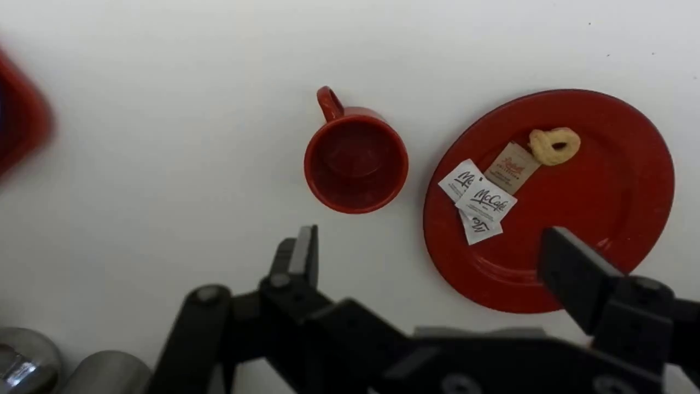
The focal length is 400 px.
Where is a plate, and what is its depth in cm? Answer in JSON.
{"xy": [601, 195], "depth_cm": 44.3}
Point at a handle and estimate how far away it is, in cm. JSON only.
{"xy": [331, 107], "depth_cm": 35.4}
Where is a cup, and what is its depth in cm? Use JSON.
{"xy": [356, 157], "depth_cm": 43.1}
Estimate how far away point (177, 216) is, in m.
0.46
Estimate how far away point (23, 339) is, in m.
0.51
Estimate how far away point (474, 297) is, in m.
0.47
